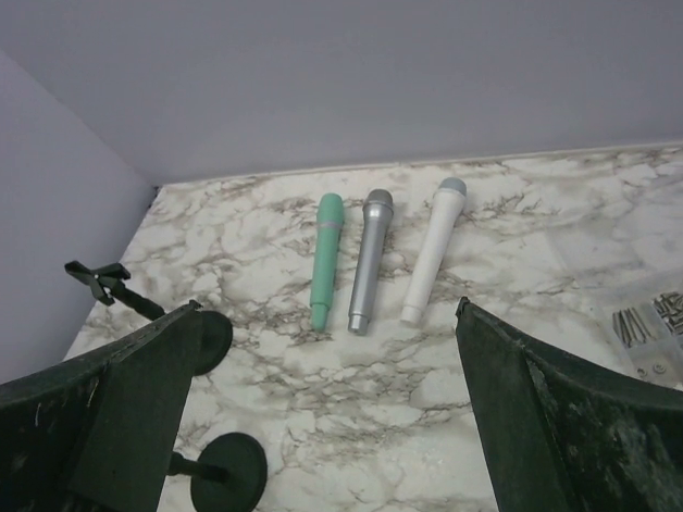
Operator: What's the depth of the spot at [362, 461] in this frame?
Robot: 507 millimetres
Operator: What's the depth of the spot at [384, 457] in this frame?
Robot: 501 millimetres
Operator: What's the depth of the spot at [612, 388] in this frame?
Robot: 74 millimetres
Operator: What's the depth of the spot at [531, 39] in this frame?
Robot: 517 millimetres
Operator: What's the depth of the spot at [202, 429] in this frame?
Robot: 612 millimetres
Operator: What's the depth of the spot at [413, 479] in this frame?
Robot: 475 millimetres
